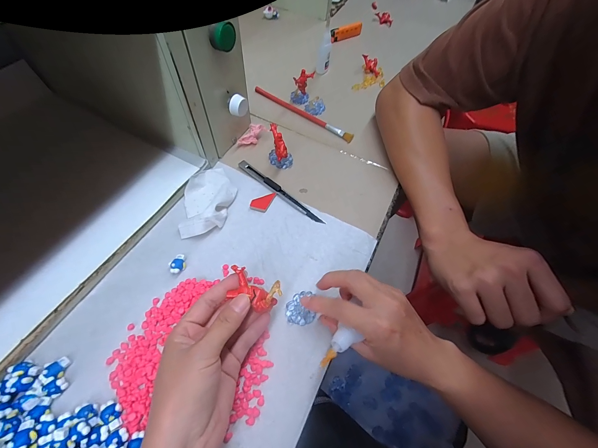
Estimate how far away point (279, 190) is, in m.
0.358
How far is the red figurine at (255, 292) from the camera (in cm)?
23.4
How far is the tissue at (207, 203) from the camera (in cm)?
33.8
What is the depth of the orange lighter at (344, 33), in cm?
58.5
